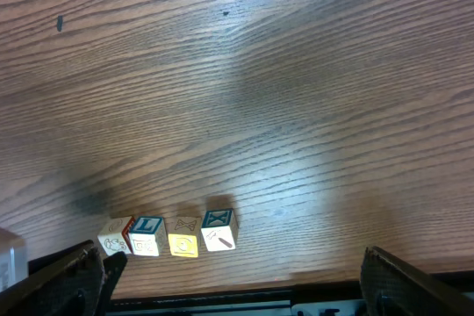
**Question:** Is the gripper's horizontal pixel coordinate smaller or larger than the pale block @ column 147, row 233's, when x is measured from the right edge of the camera image?
**Answer:** Smaller.

**Question:** Suppose the gripper grabbed at its current spot and missed the pale block @ column 147, row 233; from the camera's view, was the miss to the left or right of the pale block @ column 147, row 233?
**Answer:** Right.

